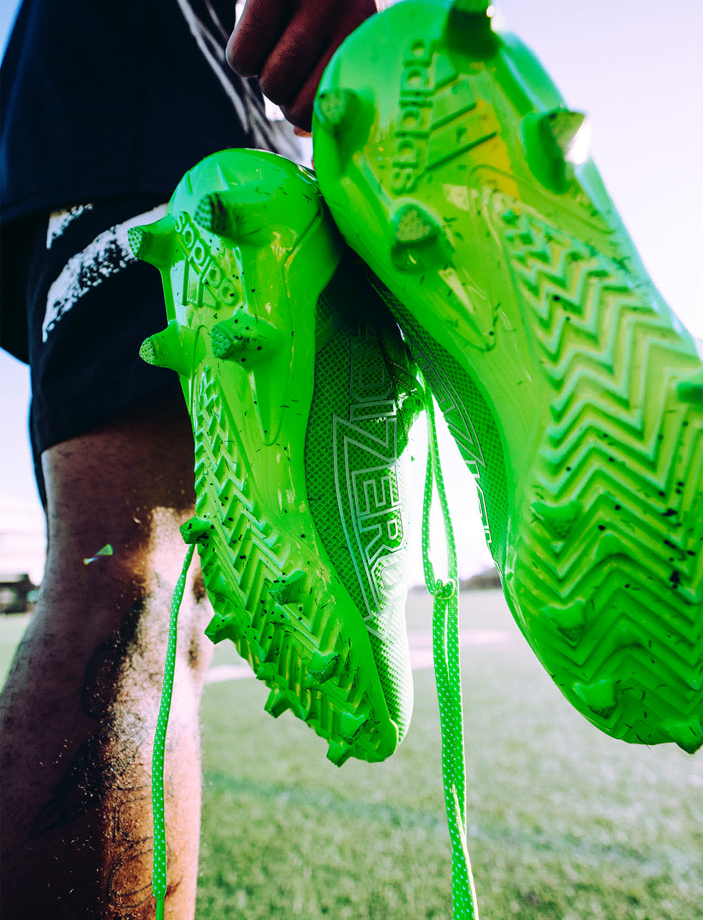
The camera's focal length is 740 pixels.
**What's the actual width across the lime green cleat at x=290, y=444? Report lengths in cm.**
Approximately 9.7 centimeters

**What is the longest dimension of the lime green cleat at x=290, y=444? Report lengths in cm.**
Approximately 27.0 centimeters

